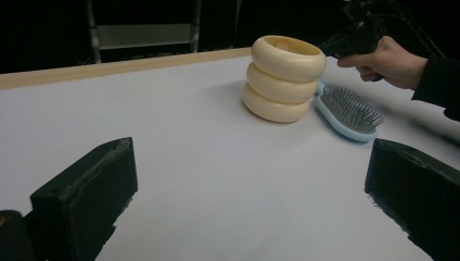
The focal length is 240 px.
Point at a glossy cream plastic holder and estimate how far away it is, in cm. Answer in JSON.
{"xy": [286, 67], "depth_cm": 28.8}
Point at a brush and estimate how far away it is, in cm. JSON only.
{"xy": [354, 116], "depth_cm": 34.1}
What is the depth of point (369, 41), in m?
0.383
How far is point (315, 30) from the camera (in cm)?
144.2
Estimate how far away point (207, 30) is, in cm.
225.6
